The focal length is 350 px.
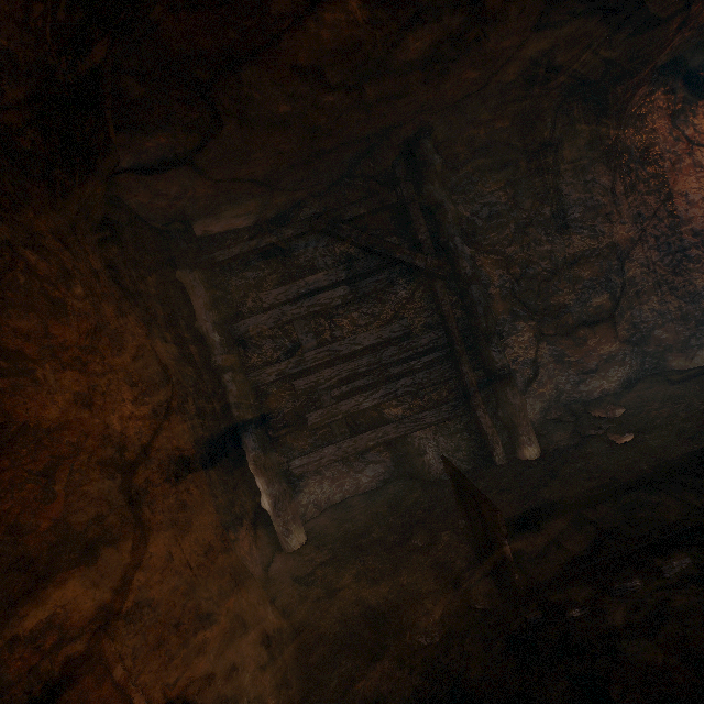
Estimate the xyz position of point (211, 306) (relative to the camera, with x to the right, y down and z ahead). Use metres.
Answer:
(-1.84, -0.60, 4.62)

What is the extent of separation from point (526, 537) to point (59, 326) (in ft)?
12.9

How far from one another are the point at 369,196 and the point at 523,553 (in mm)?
4318

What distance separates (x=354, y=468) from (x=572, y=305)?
4.28m

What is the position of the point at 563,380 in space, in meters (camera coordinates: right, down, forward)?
(3.63, 0.48, 6.04)

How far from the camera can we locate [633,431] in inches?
183

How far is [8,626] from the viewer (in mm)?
1474

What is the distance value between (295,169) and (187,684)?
4703mm

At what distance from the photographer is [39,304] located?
1.85 meters

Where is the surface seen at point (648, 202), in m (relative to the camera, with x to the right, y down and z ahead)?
(4.74, -2.39, 5.63)

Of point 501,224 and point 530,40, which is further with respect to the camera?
point 501,224

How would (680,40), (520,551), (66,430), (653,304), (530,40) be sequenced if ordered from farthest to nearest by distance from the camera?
(653,304), (680,40), (530,40), (520,551), (66,430)

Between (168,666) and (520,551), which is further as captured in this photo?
(520,551)

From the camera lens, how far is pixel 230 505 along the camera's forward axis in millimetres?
4152

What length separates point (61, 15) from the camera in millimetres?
1923

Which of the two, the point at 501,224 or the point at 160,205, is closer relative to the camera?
the point at 160,205

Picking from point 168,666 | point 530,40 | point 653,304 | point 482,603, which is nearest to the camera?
point 168,666

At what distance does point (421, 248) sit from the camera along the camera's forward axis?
15.5 ft

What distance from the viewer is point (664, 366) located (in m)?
6.05

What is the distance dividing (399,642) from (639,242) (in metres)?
6.59

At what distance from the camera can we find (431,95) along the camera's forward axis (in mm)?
3707

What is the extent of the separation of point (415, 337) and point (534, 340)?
229 centimetres

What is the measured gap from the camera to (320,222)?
4477mm
